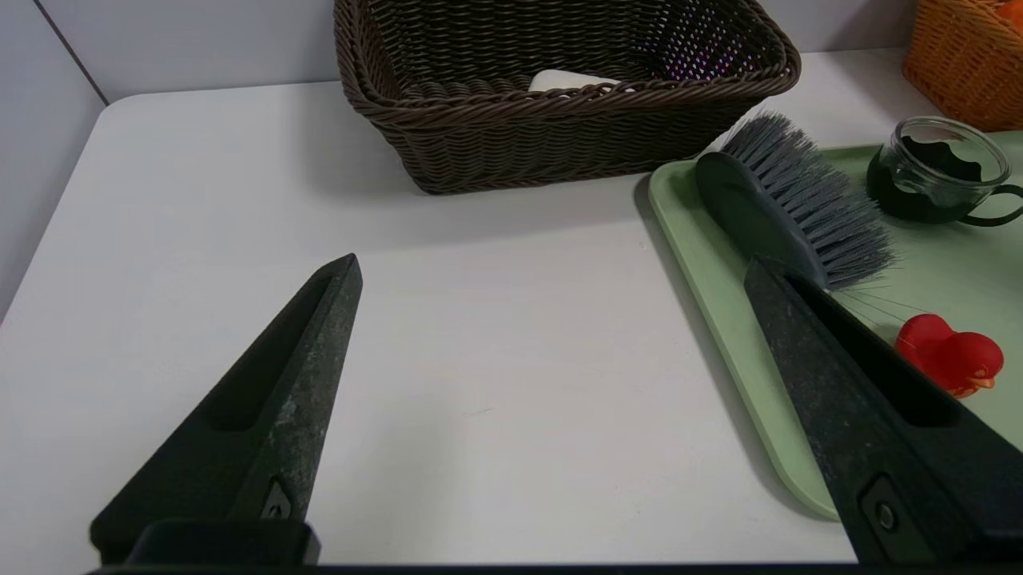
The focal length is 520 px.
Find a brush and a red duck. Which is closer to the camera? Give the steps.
Brush: at (794, 214), depth ≈ 32.1 cm
Red duck: at (957, 358), depth ≈ 28.0 cm
Compare the depths: 28.0 < 32.1
Closer to the camera: red duck
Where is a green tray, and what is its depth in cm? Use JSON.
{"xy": [957, 274], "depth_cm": 35.2}
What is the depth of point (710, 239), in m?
0.366
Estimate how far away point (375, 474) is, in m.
0.265
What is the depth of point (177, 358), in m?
0.300
